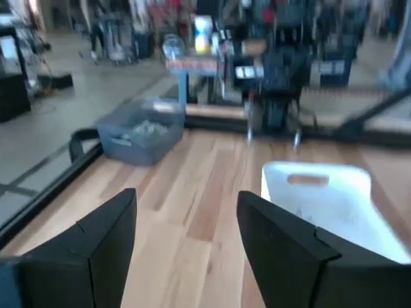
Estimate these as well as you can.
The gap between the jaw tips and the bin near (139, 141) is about 44.3 cm.
